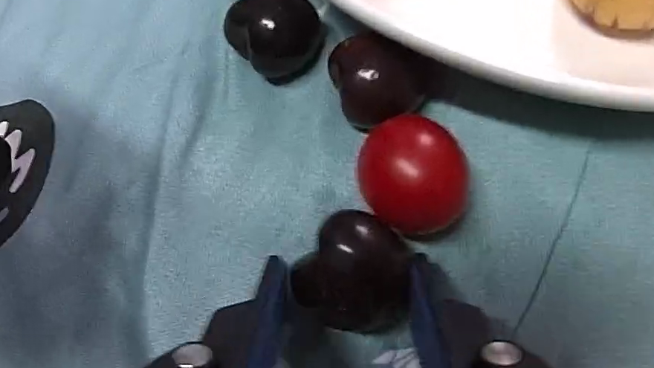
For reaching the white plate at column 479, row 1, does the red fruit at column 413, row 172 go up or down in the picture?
up
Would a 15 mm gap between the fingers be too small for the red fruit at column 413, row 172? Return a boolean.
true
